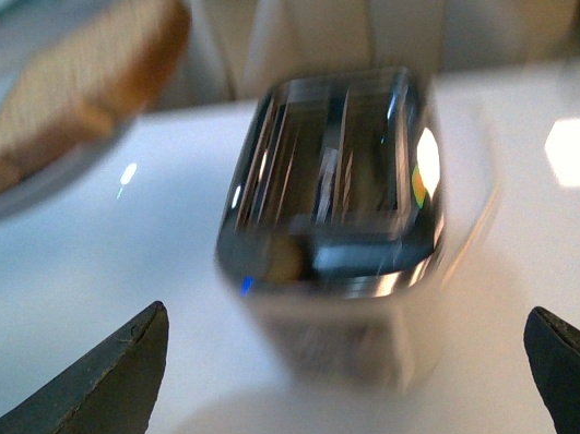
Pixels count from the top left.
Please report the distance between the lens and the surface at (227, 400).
Estimated at 386 mm.
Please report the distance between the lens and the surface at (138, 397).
Estimated at 87 mm.
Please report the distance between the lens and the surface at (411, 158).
Estimated at 231 mm.
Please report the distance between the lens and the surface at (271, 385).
Estimated at 376 mm.
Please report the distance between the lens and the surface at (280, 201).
Estimated at 257 mm.
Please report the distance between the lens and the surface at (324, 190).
Estimated at 245 mm.
